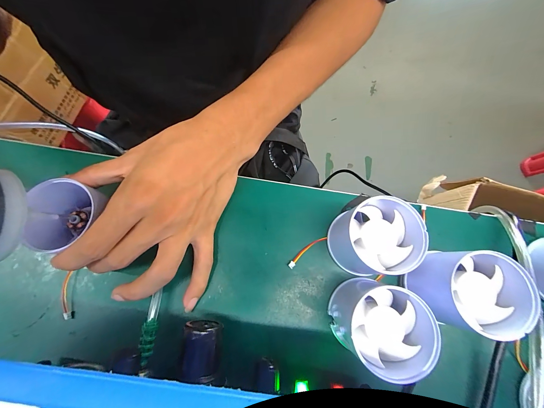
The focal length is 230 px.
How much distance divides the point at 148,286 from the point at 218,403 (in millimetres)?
99

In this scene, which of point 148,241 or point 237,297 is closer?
point 148,241

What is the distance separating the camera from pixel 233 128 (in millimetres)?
194

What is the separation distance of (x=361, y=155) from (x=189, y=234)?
971mm

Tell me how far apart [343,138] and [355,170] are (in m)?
0.150

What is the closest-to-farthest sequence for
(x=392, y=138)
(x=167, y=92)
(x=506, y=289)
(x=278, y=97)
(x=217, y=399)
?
(x=217, y=399)
(x=506, y=289)
(x=278, y=97)
(x=167, y=92)
(x=392, y=138)

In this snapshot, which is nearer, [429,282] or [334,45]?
[429,282]

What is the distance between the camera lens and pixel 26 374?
9.5 centimetres

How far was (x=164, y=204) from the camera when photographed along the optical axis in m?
0.160

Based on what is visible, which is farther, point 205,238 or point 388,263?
point 205,238

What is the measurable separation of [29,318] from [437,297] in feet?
1.012

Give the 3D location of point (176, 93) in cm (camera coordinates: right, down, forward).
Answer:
(-10.4, -12.0, 25.5)

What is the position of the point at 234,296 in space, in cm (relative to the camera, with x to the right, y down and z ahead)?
(-3.2, 7.6, 19.4)

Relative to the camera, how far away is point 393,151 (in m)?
1.709

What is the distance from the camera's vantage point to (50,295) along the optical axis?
19.4cm

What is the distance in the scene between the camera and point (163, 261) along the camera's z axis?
0.163 meters

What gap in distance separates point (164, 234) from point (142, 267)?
0.062 m

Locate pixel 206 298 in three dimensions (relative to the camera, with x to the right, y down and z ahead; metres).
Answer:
(-0.054, 0.077, 0.192)

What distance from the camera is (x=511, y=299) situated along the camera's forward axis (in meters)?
0.154

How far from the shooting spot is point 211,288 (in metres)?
0.195

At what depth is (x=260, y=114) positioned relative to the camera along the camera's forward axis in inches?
8.06

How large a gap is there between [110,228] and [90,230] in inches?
0.48

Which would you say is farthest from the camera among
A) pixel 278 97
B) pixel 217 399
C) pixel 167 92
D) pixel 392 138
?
pixel 392 138
